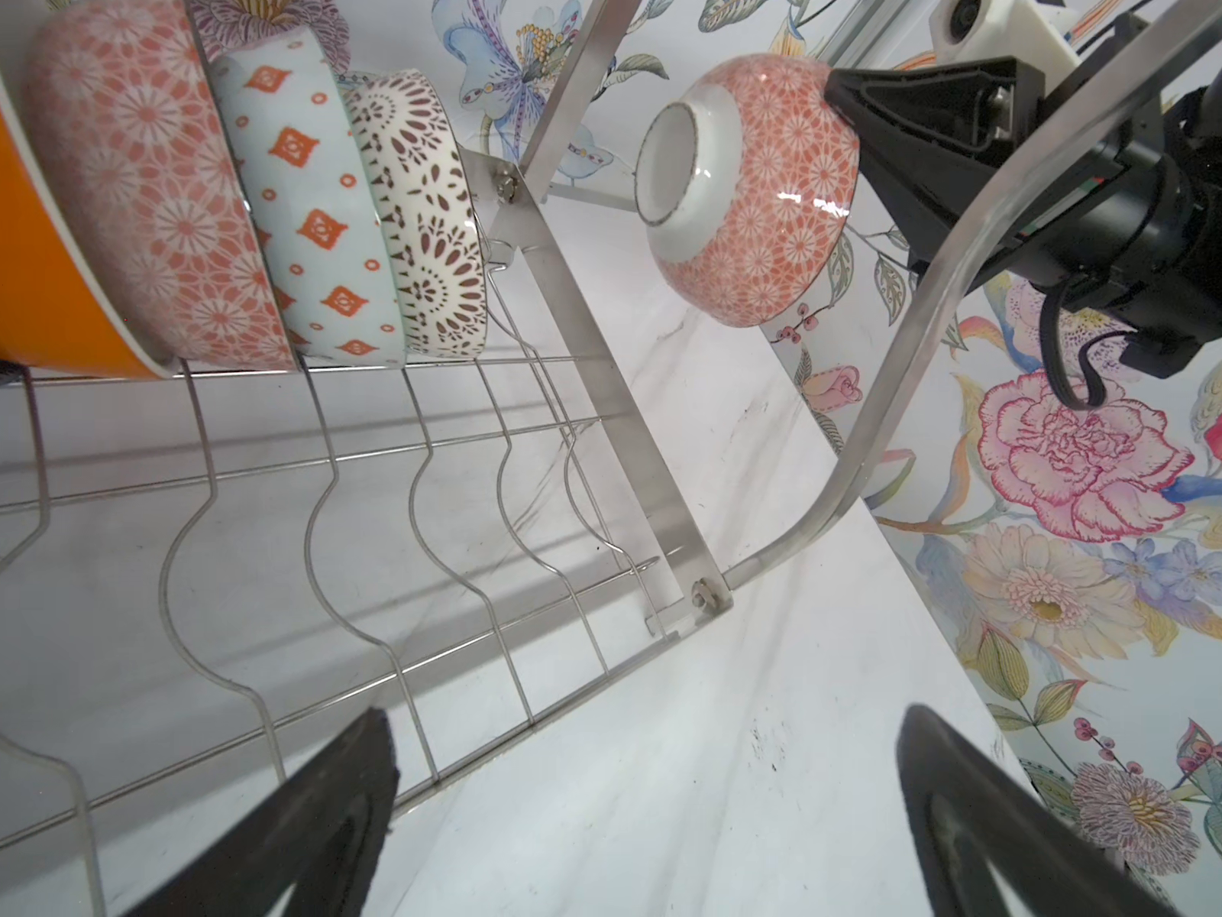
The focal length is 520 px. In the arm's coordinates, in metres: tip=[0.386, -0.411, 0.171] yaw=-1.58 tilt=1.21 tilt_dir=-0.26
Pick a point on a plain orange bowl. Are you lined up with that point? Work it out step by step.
Plain orange bowl: at (57, 313)
Where the gripper would land if lowered vertically: (411, 818)
Offset right in the picture ≈ -0.138 m
Offset up in the picture ≈ 0.093 m
Picture right, in the arm's axes = (cos(yaw), sin(yaw)) = (cos(-1.58), sin(-1.58)) = (-0.009, -1.000)
Picture up, in the arm's axes = (-sin(yaw), cos(yaw)) = (1.000, -0.009)
Move = offset right × picture right + offset up × picture up = -0.138 × (-0.009, -1.000) + 0.093 × (1.000, -0.009) = (0.094, 0.137) m
New position = tip + move = (0.386, -0.411) + (0.094, 0.137) = (0.480, -0.274) m
Distance to move = √(0.094² + 0.137²) = 0.166 m
Lined up (within 0.02 m)? 0.166 ≥ 0.02, so no
